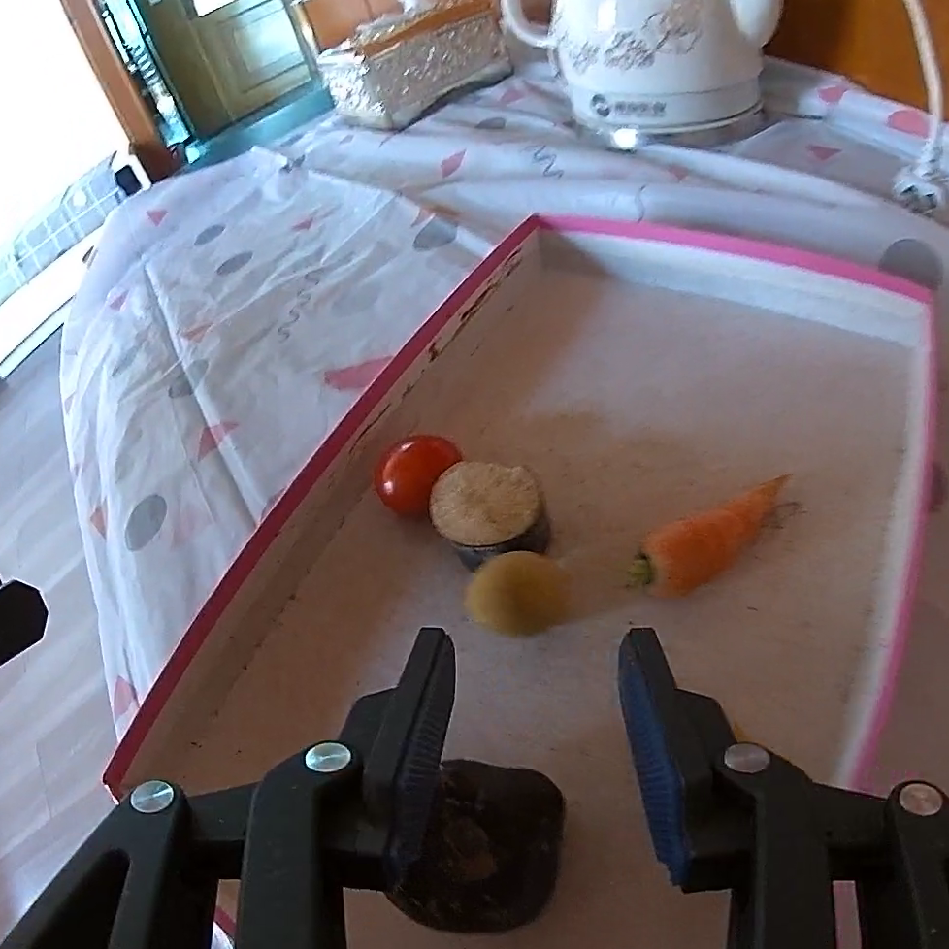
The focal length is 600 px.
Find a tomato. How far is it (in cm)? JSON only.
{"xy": [413, 474], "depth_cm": 19.5}
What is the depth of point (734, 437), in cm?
20.5
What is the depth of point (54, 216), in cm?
148.1
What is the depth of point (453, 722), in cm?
16.6
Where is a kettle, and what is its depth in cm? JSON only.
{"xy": [645, 32], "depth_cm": 29.5}
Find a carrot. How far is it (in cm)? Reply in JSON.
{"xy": [708, 539], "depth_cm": 16.5}
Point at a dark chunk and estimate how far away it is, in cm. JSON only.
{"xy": [479, 841], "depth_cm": 12.1}
